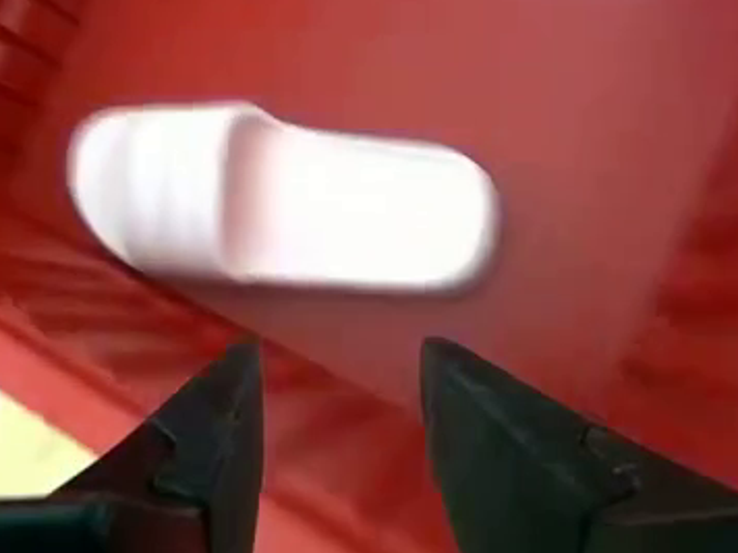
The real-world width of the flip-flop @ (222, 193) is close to 8.6 centimeters.
